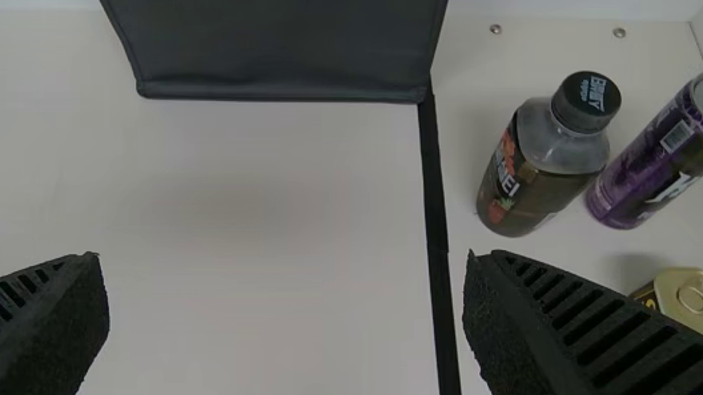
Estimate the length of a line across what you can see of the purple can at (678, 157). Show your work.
Real size ≈ 5.7 cm
Endpoints: (650, 121), (696, 180)
Apparent size = √((696 − 650)² + (180 − 121)²) = 75 px
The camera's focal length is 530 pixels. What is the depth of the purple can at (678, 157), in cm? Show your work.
Depth = focal length × real size / apparent size = 530 × 5.7 / 75 = 40.3 cm
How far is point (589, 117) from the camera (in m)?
0.338
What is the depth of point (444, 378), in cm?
42.7
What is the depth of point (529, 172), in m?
0.384
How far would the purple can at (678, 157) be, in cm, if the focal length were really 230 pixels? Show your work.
Depth = focal length × real size / apparent size = 230 × 5.7 / 75 = 17.5 cm
